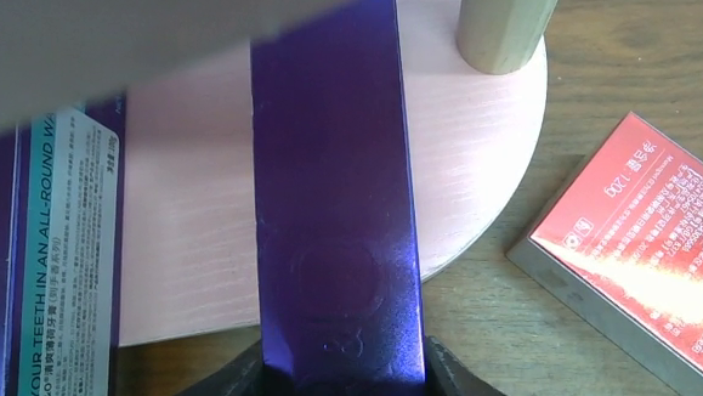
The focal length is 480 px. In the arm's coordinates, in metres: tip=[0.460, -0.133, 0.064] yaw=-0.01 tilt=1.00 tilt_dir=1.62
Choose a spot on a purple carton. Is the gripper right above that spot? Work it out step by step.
Purple carton: pixel (54, 170)
Where the gripper would land: (353, 346)
Gap right in the image ≈ -0.089 m
Gap up in the image ≈ 0.053 m
Image right, in the arm's axes = (cos(yaw), sin(yaw)) = (cos(-0.01), sin(-0.01)) = (1.000, -0.010)
Image up, in the arm's axes = (-sin(yaw), cos(yaw)) = (0.010, 1.000)
Move = gap right * image right + gap up * image up = -0.089 * (1.000, -0.010) + 0.053 * (0.010, 1.000) = (-0.088, 0.054) m
Goal = tip + move = (0.460, -0.133) + (-0.088, 0.054) = (0.372, -0.079) m
Length of the move = sqrt((-0.088)^2 + 0.054^2) = 0.103 m
Lined up (within 0.02 m)? 0.103 >= 0.02, so no
